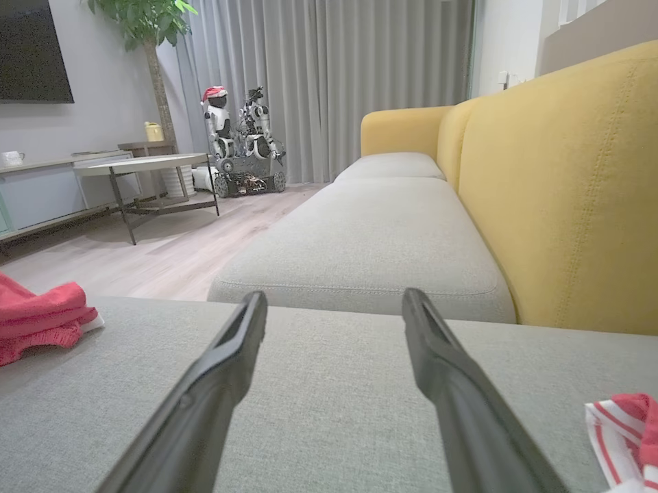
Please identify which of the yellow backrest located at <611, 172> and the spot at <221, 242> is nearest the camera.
yellow backrest located at <611, 172>
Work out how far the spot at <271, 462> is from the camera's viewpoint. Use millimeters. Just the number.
213
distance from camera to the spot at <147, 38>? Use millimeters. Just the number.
3149
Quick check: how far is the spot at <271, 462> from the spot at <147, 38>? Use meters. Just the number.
3.91
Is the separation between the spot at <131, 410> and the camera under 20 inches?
Yes.
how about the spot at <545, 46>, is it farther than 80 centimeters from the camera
Yes.
